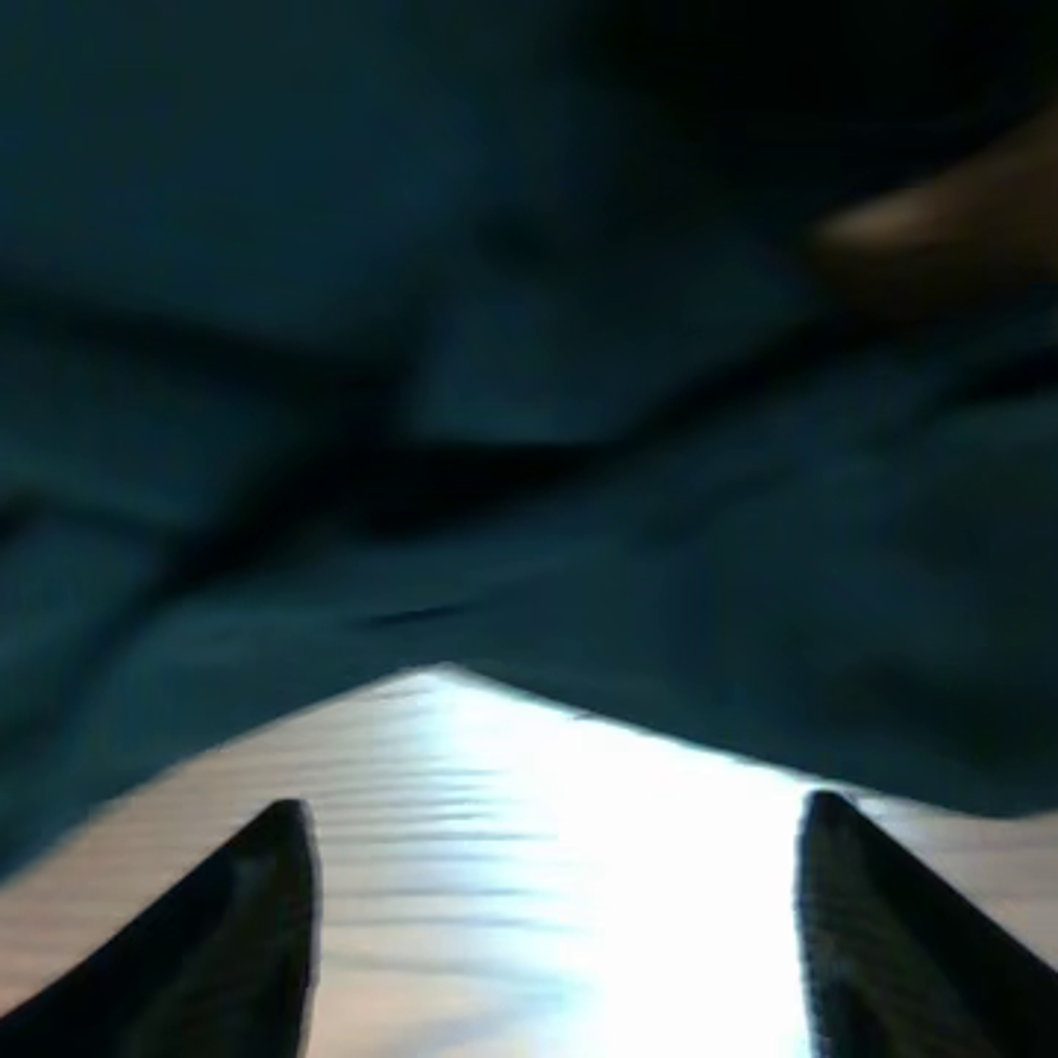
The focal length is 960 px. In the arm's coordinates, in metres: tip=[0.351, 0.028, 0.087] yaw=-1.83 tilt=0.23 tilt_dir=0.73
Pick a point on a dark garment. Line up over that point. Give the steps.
Dark garment: at (236, 351)
Going straight down, the gripper lands at: (648, 555)
Gap right in the image ≈ -0.086 m
Gap up in the image ≈ 0.037 m
Image right, in the arm's axes = (cos(yaw), sin(yaw)) = (cos(-1.83), sin(-1.83)) = (-0.256, -0.967)
Image up, in the arm's axes = (-sin(yaw), cos(yaw)) = (0.967, -0.256)
Move = gap right × image right + gap up × image up = -0.086 × (-0.256, -0.967) + 0.037 × (0.967, -0.256) = (0.058, 0.074) m
New position = tip + move = (0.351, 0.028) + (0.058, 0.074) = (0.409, 0.102) m
Length of the move = √(0.058² + 0.074²) = 0.094 m
Lined up to begin with (within 0.02 m)? 0.094 ≥ 0.02, so no
